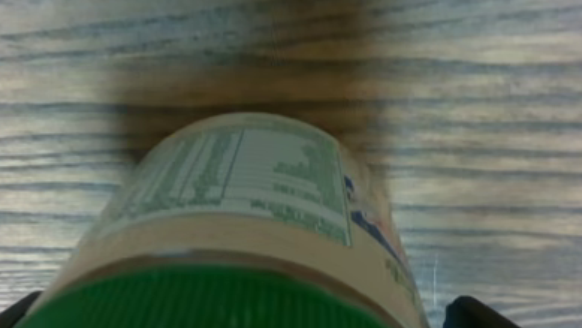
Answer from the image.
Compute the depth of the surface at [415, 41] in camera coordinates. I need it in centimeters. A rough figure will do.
11 centimeters
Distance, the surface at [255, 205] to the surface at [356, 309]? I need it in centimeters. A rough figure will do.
2 centimeters
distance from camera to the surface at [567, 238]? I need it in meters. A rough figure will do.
0.13 meters
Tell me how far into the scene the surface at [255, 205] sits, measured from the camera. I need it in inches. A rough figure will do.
3 inches
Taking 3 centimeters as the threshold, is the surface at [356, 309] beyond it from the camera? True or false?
True
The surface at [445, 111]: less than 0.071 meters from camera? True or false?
False
